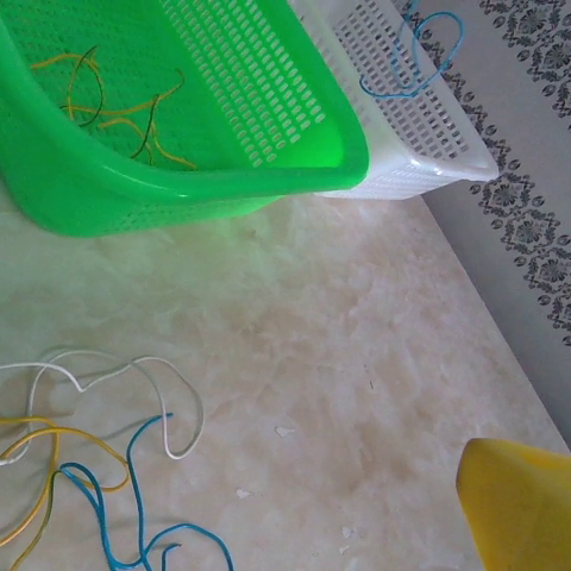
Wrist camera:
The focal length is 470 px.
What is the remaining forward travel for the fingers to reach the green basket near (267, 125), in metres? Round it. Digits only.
0.33
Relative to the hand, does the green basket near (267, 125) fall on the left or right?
right
